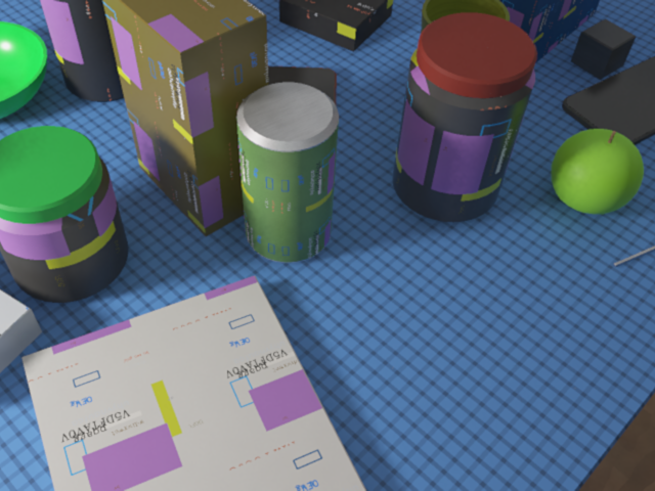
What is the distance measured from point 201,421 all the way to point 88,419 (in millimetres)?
70

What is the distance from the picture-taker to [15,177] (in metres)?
0.456

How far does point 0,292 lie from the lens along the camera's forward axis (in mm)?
485

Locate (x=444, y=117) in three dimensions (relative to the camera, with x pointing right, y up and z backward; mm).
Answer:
(79, 86, -497)

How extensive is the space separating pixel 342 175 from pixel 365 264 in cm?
9.4

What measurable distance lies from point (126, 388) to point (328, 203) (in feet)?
0.606

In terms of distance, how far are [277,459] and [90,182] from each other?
20.8 centimetres

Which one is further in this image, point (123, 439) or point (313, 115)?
point (313, 115)

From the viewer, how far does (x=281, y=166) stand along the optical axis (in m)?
0.465

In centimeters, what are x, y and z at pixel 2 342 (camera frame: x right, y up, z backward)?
(-21.1, -6.3, -46.7)

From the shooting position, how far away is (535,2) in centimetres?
63.2

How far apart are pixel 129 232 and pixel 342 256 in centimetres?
16.5

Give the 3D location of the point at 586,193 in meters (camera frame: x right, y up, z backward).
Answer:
(0.193, 0.039, -0.555)

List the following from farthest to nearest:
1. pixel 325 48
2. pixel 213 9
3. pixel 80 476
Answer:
pixel 325 48, pixel 213 9, pixel 80 476

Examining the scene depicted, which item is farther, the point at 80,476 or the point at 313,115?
the point at 313,115

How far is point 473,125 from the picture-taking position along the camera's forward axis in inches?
19.52

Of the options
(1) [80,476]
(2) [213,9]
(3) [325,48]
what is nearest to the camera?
(1) [80,476]

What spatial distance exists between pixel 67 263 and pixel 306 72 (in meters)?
0.306

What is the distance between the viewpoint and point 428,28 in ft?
1.664

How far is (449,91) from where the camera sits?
0.485 m

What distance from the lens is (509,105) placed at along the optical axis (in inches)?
19.26

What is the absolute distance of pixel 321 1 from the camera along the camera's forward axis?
0.720 m
